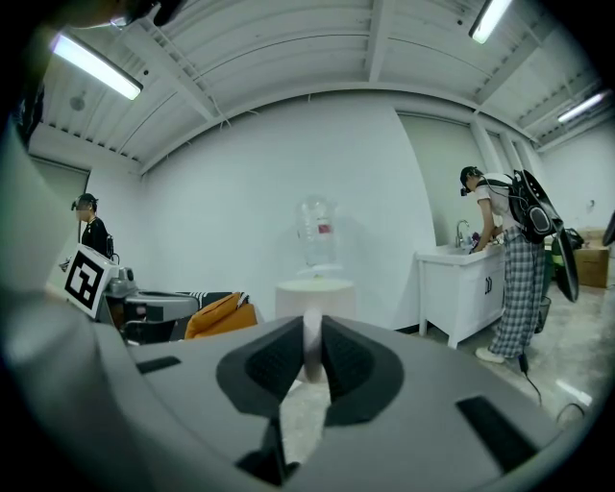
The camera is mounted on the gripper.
I want to know how far the point at (193,201) is from the camera.
Options: 1.5 m | 0.9 m | 0.6 m
1.5 m

I want to know how far the point at (395,169) is from the camera.
Options: 1.2 m | 0.3 m | 0.6 m | 0.1 m
1.2 m

I want to know how far the point at (222,185) is from the camera.
Options: 0.8 m | 2.5 m | 1.4 m
1.4 m

